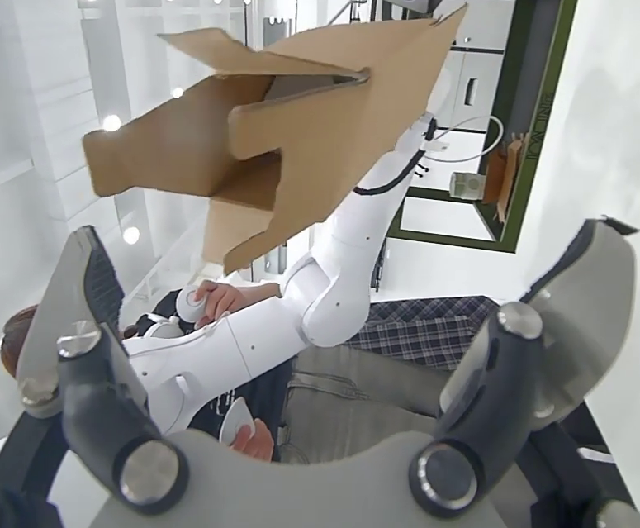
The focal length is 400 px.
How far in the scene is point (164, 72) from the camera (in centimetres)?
493.8

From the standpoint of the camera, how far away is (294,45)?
19.7 centimetres

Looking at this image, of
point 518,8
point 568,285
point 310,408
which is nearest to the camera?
point 568,285

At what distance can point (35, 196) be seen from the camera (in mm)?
4077

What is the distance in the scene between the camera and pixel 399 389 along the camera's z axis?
732mm

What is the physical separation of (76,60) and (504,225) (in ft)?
15.442

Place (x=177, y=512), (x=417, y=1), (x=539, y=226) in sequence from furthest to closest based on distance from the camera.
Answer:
1. (x=539, y=226)
2. (x=417, y=1)
3. (x=177, y=512)

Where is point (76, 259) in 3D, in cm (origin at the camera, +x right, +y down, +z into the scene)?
(-6.3, -0.1, 10.0)

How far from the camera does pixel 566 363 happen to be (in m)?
0.081

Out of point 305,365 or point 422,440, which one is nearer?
point 422,440

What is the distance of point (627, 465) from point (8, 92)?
5.116m

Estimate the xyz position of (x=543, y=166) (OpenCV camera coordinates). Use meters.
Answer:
(0.296, -0.128, 0.503)

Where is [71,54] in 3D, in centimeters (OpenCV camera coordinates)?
(-270.3, -222.0, 380.7)

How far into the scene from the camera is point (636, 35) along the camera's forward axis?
311 millimetres

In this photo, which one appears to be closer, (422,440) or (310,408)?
(422,440)

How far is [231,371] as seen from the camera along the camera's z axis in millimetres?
529

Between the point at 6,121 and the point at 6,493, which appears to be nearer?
the point at 6,493

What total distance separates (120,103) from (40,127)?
3.151 ft

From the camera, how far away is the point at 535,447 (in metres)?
0.086

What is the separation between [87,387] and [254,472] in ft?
0.110

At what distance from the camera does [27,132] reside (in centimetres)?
384.7

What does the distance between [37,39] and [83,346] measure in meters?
4.973

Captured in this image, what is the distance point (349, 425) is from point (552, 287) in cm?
66.3
